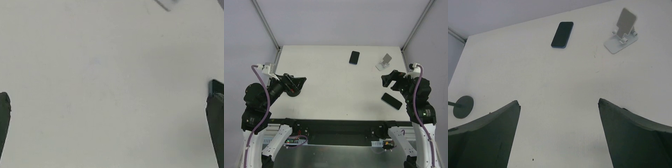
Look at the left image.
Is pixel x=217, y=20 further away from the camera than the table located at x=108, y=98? yes
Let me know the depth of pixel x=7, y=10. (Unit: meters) 0.616 m
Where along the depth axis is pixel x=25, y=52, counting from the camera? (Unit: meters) 0.592 m
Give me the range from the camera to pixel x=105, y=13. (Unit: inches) 28.7 in
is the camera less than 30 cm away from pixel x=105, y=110 no
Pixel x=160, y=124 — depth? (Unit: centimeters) 65.5 cm
